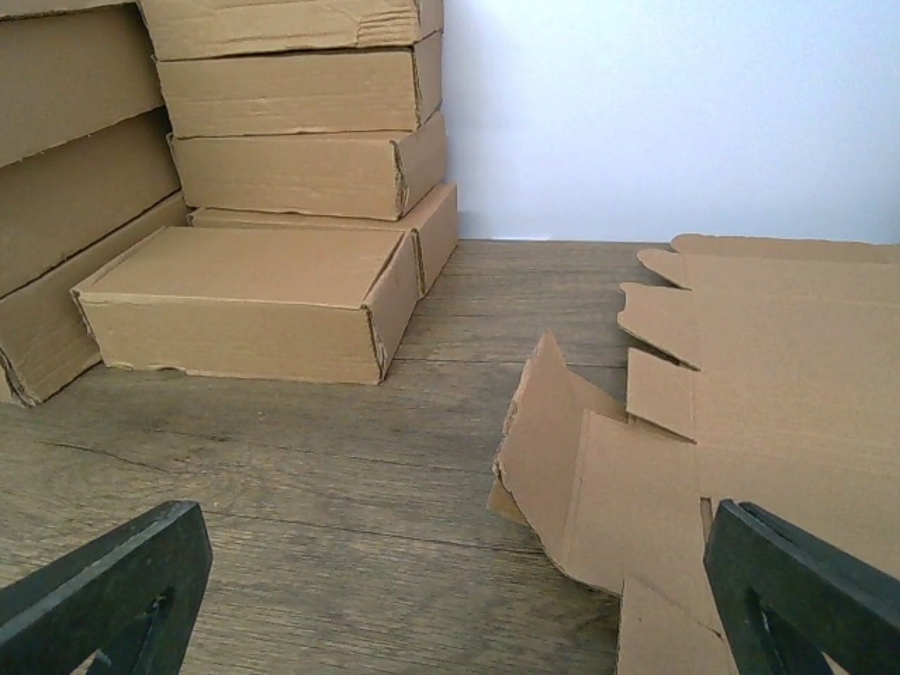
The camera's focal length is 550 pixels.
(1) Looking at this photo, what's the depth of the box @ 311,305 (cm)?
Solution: 28.9 centimetres
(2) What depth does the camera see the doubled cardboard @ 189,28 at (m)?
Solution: 0.348 metres
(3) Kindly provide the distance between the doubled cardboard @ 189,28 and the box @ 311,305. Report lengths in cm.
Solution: 21.3 centimetres
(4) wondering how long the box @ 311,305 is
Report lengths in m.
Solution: 0.197 metres
